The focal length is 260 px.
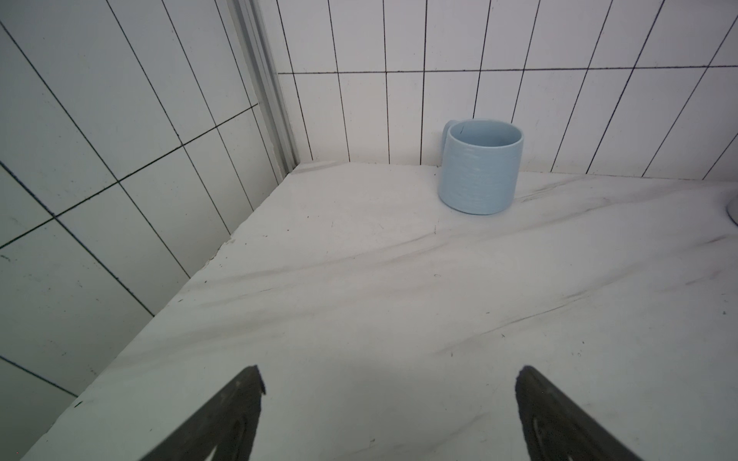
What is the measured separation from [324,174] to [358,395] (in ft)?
1.015

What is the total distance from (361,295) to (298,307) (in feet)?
0.193

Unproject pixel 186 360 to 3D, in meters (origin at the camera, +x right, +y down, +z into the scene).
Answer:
(-0.154, 0.098, 0.209)

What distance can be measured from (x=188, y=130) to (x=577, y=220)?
0.489 metres

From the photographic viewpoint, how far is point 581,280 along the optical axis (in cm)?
24.4

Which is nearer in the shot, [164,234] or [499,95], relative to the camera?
[164,234]

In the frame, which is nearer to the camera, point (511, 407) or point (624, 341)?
point (511, 407)

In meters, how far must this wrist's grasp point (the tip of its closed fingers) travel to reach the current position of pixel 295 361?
0.134

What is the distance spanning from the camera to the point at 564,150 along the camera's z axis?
0.404 meters

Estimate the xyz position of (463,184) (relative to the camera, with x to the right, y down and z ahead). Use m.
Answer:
(0.106, -0.052, 0.318)

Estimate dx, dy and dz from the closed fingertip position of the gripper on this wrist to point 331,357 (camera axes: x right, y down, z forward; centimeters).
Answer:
(-3.7, 4.3, 10.8)

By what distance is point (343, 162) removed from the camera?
0.484m

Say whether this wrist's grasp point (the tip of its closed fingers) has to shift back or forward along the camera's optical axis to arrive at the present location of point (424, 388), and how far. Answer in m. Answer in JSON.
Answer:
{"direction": "forward", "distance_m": 0.089}

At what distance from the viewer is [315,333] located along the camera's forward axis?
0.720 feet

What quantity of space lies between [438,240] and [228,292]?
0.225 meters

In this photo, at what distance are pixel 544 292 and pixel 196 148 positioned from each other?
0.432 meters

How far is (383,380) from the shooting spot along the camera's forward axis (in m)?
0.189

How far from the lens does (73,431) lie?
177mm

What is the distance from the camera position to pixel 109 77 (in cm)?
24.8

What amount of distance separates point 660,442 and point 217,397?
244 millimetres

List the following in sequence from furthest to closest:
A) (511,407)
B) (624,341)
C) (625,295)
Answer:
1. (625,295)
2. (624,341)
3. (511,407)

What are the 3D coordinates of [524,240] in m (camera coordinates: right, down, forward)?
(0.162, 0.010, 0.285)

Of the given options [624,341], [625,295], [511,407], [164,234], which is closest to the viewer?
[511,407]

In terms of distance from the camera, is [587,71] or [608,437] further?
[587,71]

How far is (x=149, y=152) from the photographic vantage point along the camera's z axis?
0.940ft

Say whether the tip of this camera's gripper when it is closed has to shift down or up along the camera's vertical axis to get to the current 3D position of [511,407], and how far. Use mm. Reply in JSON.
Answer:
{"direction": "down", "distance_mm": 60}

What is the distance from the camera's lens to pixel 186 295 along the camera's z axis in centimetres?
25.7
